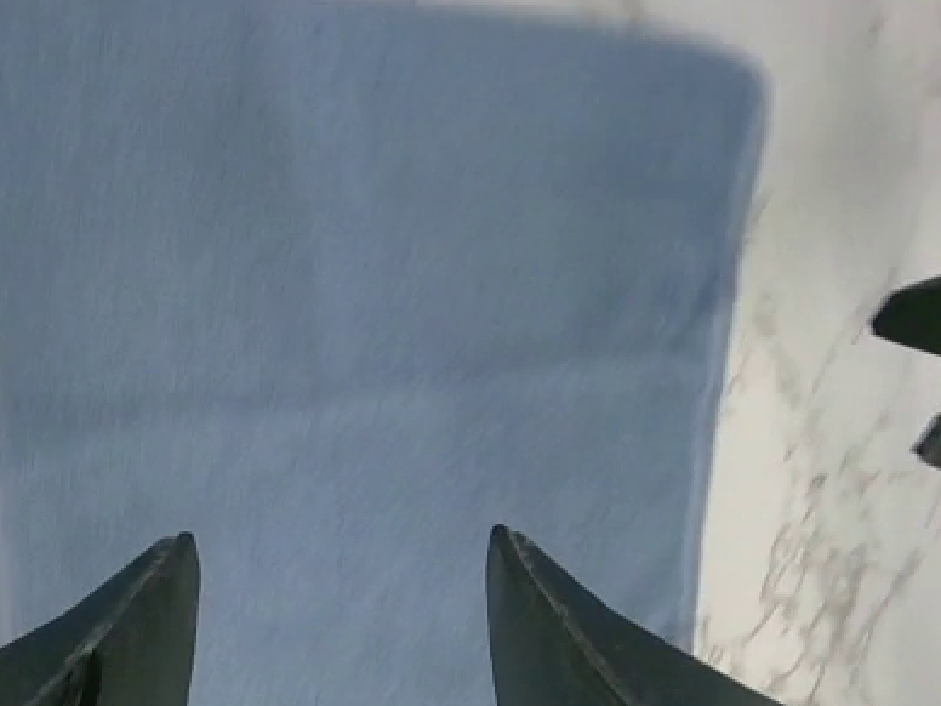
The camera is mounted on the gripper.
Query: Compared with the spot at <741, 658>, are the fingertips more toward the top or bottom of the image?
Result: Top.
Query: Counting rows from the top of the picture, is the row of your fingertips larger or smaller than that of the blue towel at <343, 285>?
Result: Larger.
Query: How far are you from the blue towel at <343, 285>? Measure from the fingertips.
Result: Approximately 13.3 centimeters.
